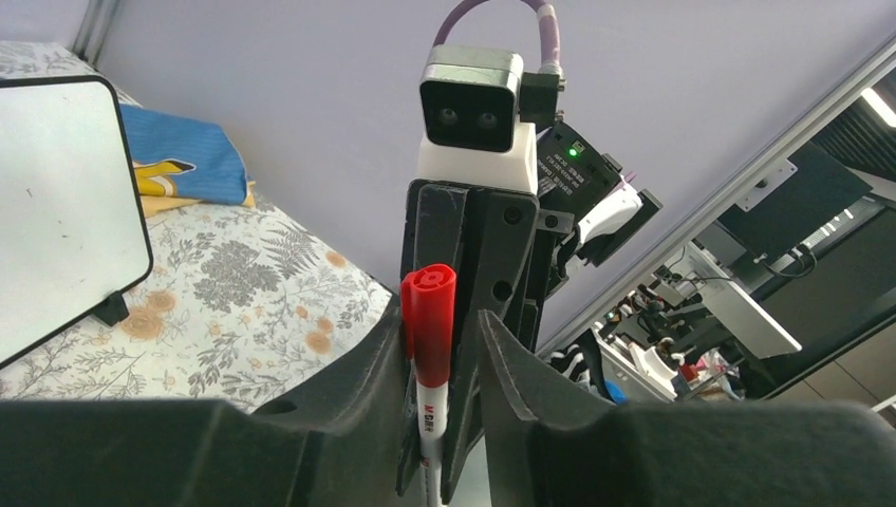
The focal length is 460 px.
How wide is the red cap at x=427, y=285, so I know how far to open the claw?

about 0.013 metres

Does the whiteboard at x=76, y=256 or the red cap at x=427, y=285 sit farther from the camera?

the whiteboard

